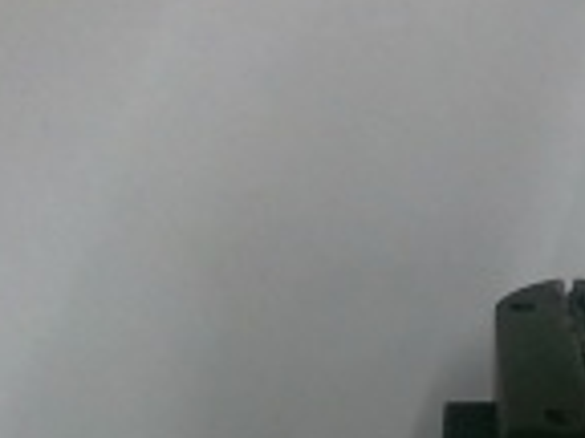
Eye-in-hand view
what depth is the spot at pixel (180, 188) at It's 13.4 centimeters away.
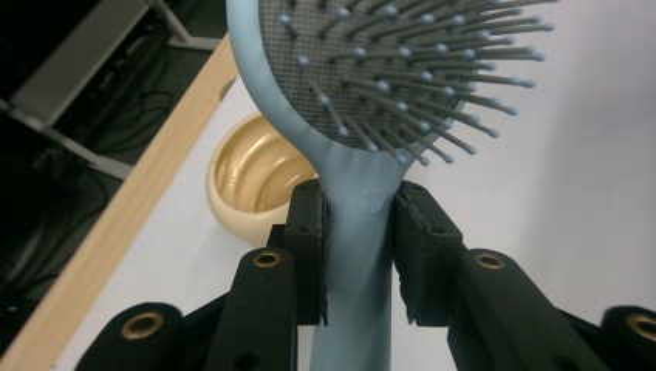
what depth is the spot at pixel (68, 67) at It's 133.8 centimeters away.
